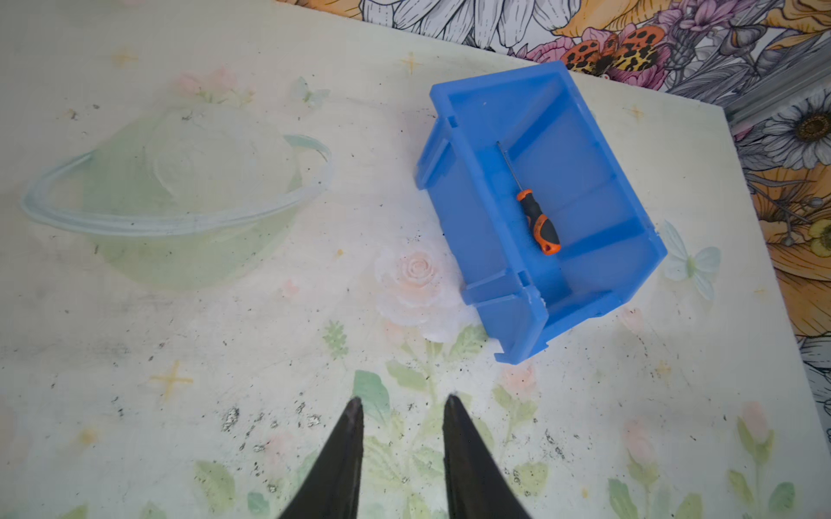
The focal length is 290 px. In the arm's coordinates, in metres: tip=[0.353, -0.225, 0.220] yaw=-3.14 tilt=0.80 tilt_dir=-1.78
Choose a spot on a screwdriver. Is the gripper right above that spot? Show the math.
Screwdriver: pixel (541, 225)
Where the gripper would land: (358, 375)
Gap right in the picture ≈ 0.204 m
Gap up in the picture ≈ 0.153 m
Picture right, in the arm's axes = (cos(yaw), sin(yaw)) = (cos(-3.14), sin(-3.14)) = (-1.000, -0.002)
Picture up, in the arm's axes = (-sin(yaw), cos(yaw)) = (0.002, -1.000)
Move = gap right × picture right + gap up × picture up = 0.204 × (-1.000, -0.002) + 0.153 × (0.002, -1.000) = (-0.204, -0.153) m
Target = tip + move = (0.353, -0.225) + (-0.204, -0.153) = (0.149, -0.378) m
Length of the move = √((-0.204)² + (-0.153)²) = 0.255 m
Lined up (within 0.02 m)? 0.255 ≥ 0.02, so no
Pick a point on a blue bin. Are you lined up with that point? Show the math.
Blue bin: pixel (532, 293)
Where the gripper would land: (358, 375)
Gap right in the picture ≈ 0.118 m
Gap up in the picture ≈ 0.059 m
Picture right, in the arm's axes = (cos(yaw), sin(yaw)) = (cos(-3.14), sin(-3.14)) = (-1.000, -0.002)
Picture up, in the arm's axes = (-sin(yaw), cos(yaw)) = (0.002, -1.000)
Move = gap right × picture right + gap up × picture up = 0.118 × (-1.000, -0.002) + 0.059 × (0.002, -1.000) = (-0.118, -0.059) m
Target = tip + move = (0.353, -0.225) + (-0.118, -0.059) = (0.235, -0.284) m
Length of the move = √((-0.118)² + (-0.059)²) = 0.132 m
Lined up (within 0.02 m)? 0.132 ≥ 0.02, so no
